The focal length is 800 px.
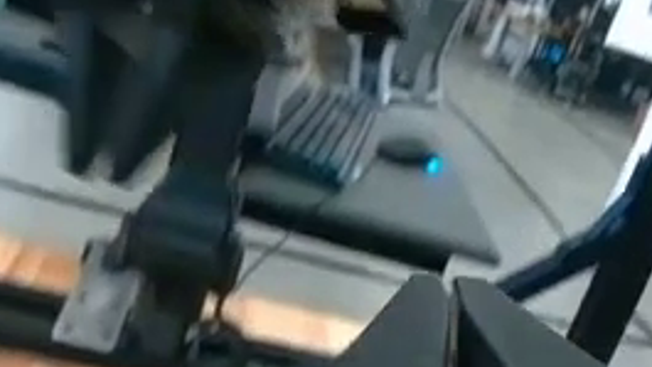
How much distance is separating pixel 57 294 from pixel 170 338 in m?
0.123

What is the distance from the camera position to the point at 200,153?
24.00 inches

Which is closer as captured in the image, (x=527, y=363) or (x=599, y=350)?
(x=527, y=363)

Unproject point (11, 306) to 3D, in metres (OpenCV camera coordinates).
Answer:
(-0.262, 0.103, 0.683)

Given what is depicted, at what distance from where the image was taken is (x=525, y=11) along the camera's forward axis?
498.6 cm

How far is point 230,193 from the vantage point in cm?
61.6

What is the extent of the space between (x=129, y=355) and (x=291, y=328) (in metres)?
0.168

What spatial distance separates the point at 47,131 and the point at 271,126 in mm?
2537

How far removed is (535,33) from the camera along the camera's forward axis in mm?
5030

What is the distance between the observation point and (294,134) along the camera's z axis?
110.4 centimetres

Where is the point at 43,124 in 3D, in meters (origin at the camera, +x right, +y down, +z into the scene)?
(-1.173, -0.247, 3.389)

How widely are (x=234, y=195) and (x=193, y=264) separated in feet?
0.203

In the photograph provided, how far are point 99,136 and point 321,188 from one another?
746mm

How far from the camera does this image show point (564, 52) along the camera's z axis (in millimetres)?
5075

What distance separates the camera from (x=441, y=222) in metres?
1.043

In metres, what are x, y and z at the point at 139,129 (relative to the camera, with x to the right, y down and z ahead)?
(-0.064, -0.019, 0.279)

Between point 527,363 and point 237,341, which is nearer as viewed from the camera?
point 527,363

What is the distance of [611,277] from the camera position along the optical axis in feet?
2.187

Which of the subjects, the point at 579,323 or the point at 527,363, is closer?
the point at 527,363

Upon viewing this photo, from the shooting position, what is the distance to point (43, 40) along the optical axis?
95.8 cm
